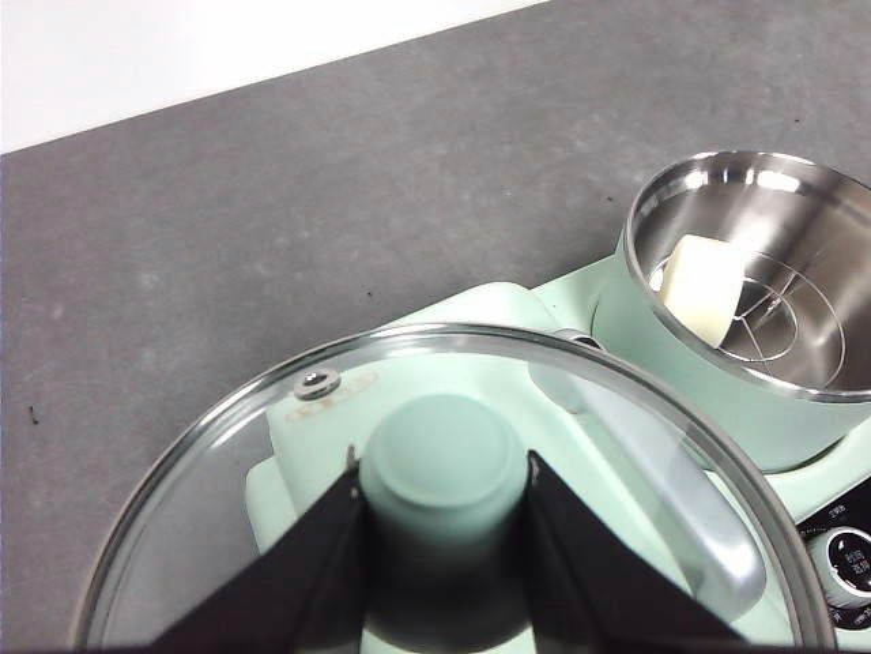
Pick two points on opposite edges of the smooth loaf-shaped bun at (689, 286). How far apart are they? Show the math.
Actual size ≈ 3.9 cm
Endpoints: (662, 279), (738, 299)
Apparent size = √((738 − 662)² + (299 − 279)²) = 79 px
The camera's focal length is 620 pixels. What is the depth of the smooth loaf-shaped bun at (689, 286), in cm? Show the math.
Depth = focal length × actual size ÷ apparent size = 620 × 3.9 ÷ 79 = 30.6 cm
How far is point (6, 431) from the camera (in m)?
0.388
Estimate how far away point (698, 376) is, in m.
0.287
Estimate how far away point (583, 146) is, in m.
0.559
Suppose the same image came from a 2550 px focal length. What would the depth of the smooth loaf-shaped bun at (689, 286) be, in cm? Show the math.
Depth = focal length × actual size ÷ apparent size = 2550 × 3.9 ÷ 79 = 125.9 cm
